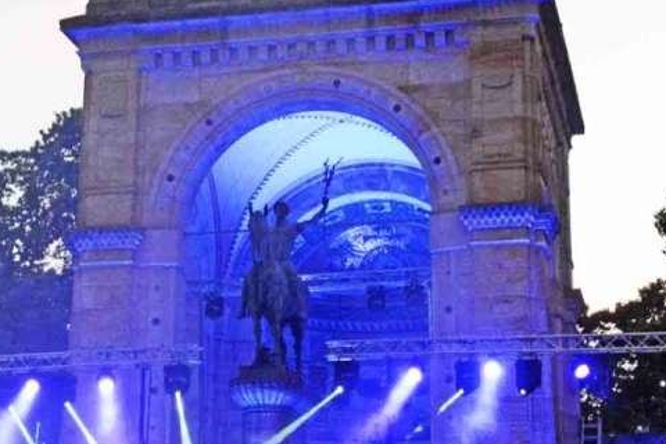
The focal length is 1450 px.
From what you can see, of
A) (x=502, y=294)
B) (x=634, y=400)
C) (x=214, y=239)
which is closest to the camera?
(x=502, y=294)

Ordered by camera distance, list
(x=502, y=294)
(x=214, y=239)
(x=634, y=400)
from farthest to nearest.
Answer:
1. (x=634, y=400)
2. (x=214, y=239)
3. (x=502, y=294)

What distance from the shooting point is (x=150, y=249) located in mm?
29522

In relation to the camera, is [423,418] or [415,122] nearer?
[415,122]

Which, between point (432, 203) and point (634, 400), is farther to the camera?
point (634, 400)

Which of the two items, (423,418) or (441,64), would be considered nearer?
(441,64)

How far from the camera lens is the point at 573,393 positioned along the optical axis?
31.1 m

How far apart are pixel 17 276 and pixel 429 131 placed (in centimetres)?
1867

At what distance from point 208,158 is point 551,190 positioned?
7.71 m

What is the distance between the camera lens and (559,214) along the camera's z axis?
113 ft

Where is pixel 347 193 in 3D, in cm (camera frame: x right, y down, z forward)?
(36, -70, 3606)

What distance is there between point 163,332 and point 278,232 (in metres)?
3.19

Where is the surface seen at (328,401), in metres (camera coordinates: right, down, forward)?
(-0.11, 3.97, 31.93)

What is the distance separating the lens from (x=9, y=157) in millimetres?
47078

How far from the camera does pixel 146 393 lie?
28.1 metres

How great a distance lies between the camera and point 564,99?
115 feet

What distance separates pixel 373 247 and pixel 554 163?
241 inches

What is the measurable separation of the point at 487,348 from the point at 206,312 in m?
7.25

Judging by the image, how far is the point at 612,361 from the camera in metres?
43.5

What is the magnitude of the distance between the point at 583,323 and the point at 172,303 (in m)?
20.9

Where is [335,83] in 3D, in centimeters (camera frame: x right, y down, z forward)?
(4, -282, 2978)

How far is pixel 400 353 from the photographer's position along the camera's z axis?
27.1 meters

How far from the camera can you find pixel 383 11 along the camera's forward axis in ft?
96.5
